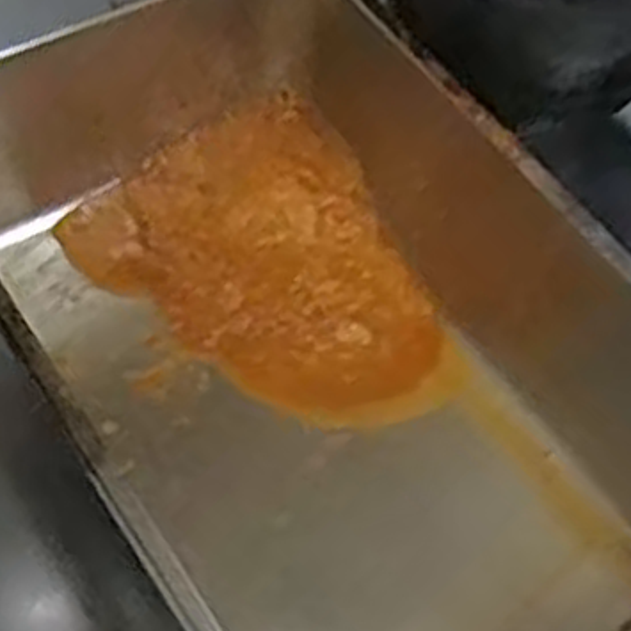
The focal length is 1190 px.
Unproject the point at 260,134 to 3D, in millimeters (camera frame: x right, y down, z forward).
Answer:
(-41, -130, 892)

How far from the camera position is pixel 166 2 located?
0.84 metres

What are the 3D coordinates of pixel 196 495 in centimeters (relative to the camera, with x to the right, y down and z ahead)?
(-7.4, 11.1, 73.4)

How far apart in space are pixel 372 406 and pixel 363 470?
6.3 cm

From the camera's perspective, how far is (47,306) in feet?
2.62

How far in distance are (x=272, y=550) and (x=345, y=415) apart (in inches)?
4.40

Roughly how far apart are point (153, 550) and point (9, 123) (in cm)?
38.2

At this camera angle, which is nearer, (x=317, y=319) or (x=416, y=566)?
(x=416, y=566)

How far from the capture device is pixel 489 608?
0.70m

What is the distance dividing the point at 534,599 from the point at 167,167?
1.314 feet

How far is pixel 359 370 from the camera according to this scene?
807 millimetres

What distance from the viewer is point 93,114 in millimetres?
854

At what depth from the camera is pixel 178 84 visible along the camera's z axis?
2.844 feet

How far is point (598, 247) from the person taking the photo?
70.6cm

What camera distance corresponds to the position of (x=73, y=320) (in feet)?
2.62

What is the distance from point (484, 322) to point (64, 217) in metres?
0.31

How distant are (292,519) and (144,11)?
365 millimetres

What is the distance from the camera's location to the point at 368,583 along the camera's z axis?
712 mm

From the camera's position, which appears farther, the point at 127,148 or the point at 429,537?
the point at 127,148

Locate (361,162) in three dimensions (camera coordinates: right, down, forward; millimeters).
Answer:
(31, -106, 878)

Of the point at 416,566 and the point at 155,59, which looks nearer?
the point at 416,566
